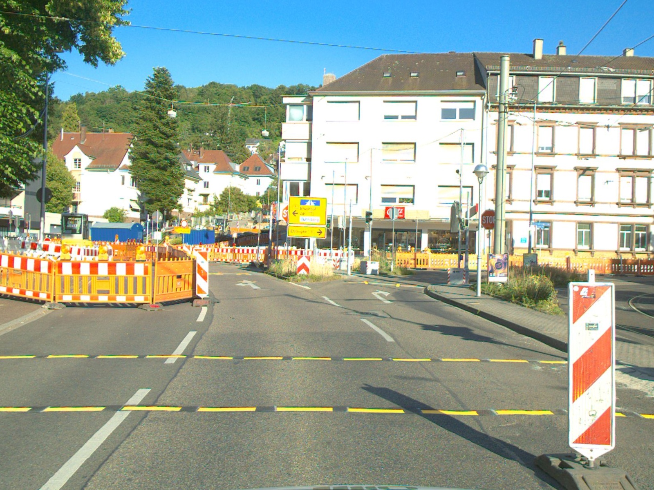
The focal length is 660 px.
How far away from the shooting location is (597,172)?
47.6m

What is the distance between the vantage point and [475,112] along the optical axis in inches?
1885

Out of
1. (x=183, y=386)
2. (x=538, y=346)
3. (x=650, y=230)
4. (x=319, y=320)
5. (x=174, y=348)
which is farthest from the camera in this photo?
(x=650, y=230)

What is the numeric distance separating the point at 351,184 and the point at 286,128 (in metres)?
6.68

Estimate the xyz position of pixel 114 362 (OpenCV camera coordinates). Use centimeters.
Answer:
(-273, 144, 849)

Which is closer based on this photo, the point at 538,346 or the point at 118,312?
the point at 538,346

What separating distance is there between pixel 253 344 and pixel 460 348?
123 inches

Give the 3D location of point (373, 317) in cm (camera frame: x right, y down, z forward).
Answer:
(100, 149, 1428)

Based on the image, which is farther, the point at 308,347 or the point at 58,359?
the point at 308,347

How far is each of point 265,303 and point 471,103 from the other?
3502 cm

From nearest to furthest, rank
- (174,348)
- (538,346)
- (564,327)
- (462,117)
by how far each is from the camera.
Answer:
(174,348) < (538,346) < (564,327) < (462,117)

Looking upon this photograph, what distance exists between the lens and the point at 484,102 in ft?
156

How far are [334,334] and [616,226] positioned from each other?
4191cm

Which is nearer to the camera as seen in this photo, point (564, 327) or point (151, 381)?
point (151, 381)

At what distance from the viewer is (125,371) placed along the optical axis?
7782 millimetres

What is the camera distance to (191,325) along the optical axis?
39.9 ft

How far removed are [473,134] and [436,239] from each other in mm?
8963

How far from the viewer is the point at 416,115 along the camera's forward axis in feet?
160

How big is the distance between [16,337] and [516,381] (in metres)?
7.74

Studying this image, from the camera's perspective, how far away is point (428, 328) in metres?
12.2

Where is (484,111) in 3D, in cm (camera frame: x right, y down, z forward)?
(1140, -920, 4764)

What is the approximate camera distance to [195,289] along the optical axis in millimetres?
16835

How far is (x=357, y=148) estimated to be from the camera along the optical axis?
4953 centimetres
